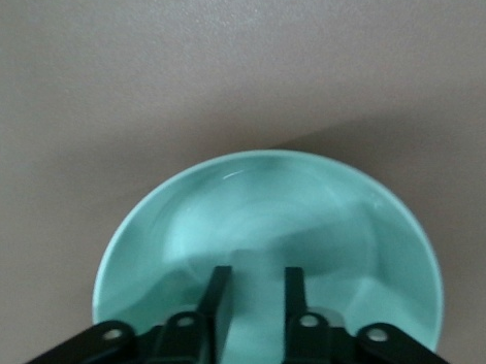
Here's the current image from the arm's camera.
Determine, in the wrist camera frame, whether the TCP must shift up or down to point straight at the pale green bowl at column 260, row 212.
A) up B) down
A
